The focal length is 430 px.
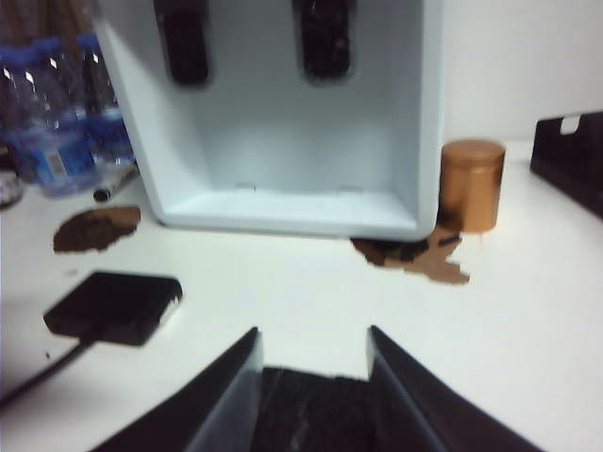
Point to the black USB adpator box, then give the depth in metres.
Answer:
[112,306], 0.273 metres

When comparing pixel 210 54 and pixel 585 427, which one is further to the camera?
pixel 210 54

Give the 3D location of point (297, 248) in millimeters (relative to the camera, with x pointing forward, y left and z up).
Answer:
(354, 8, -19)

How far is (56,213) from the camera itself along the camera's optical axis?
463mm

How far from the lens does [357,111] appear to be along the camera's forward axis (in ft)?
1.11

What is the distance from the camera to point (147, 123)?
360mm

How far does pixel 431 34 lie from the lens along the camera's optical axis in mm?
263

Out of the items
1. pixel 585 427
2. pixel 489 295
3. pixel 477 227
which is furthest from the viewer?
pixel 477 227

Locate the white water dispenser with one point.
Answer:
[283, 141]

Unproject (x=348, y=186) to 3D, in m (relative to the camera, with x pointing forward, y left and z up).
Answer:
(0.386, -0.037, 0.034)

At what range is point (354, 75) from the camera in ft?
1.05

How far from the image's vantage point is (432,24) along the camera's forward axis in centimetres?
26.0

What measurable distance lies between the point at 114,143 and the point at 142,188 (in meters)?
0.12

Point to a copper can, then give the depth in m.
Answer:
[470,185], 0.328 m

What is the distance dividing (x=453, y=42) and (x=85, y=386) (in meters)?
0.50

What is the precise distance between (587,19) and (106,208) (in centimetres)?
55.6

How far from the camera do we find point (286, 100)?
348 mm

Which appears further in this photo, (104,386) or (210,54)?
(210,54)

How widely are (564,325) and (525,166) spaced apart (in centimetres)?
24.2

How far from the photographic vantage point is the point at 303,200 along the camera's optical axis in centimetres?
39.0

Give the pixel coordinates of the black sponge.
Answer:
(316, 410)
